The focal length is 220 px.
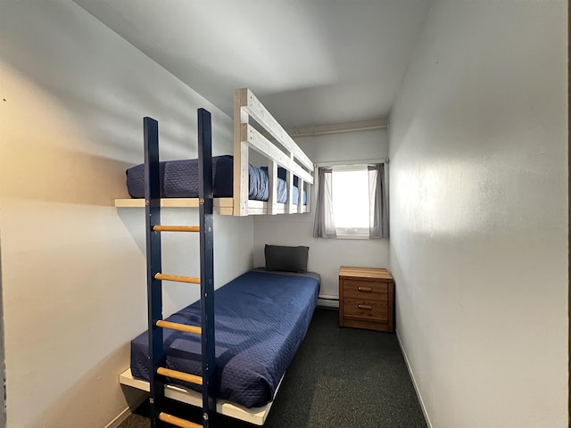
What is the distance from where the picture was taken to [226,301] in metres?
2.16

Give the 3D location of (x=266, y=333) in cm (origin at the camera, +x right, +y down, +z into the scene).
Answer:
(-14, 85, 158)

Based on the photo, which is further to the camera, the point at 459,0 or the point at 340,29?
the point at 340,29

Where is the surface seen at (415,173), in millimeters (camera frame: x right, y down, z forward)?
(959, -300, 1646)

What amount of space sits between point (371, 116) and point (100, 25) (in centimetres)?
278

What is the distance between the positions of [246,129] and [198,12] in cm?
81

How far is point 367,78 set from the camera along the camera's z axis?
6.80 ft

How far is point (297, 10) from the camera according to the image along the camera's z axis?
1.35 metres

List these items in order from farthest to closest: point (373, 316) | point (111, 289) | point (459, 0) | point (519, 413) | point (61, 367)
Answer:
1. point (373, 316)
2. point (111, 289)
3. point (61, 367)
4. point (459, 0)
5. point (519, 413)

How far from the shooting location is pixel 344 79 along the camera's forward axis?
2.10 meters

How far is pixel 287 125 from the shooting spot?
3.22 m

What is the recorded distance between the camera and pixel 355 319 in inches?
104

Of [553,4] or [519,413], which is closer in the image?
[553,4]

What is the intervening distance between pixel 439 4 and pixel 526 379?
170cm

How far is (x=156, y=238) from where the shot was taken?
1.40 m

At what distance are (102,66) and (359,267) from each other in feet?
10.7

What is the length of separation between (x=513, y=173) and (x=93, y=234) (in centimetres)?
197

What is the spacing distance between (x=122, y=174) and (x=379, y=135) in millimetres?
2961

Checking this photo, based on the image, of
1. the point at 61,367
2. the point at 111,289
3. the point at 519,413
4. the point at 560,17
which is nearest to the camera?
the point at 560,17

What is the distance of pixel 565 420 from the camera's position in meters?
0.48

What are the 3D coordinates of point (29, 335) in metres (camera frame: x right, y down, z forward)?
(-1.23, 0.59, 1.07)

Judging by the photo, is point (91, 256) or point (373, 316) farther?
point (373, 316)

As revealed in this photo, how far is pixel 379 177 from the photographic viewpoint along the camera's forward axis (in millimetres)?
3006
